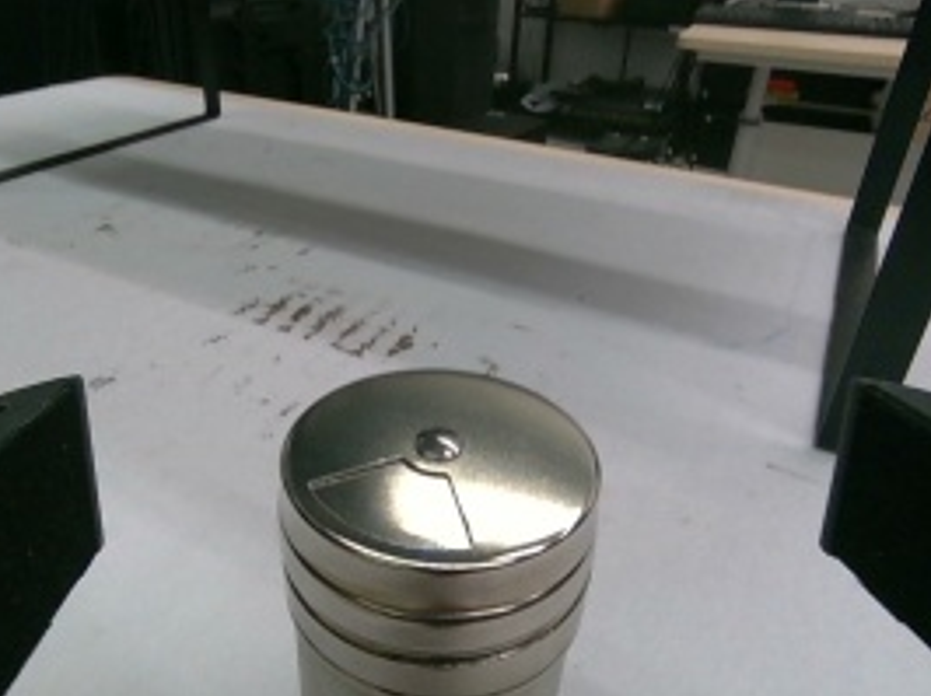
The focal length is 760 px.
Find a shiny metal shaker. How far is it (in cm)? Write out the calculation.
Pixel: (435, 463)
Edge pixels: (288, 575), (589, 575)
Apparent size = 589 - 288 = 301 px
Actual size ≈ 3.7 cm
Depth = focal length · actual size / apparent size = 760 · 3.7 / 301 = 9.3 cm
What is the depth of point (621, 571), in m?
0.185
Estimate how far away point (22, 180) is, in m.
0.433
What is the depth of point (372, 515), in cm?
8.7
